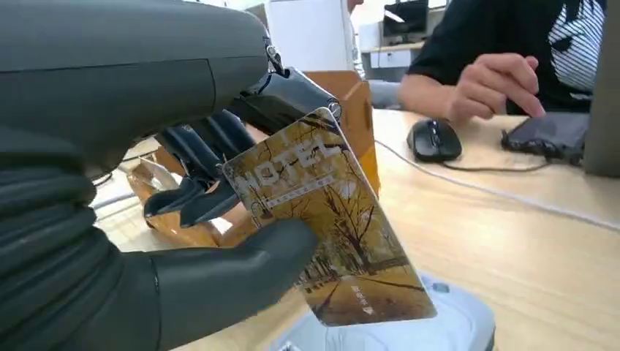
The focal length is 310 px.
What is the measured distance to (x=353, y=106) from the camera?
24.4cm
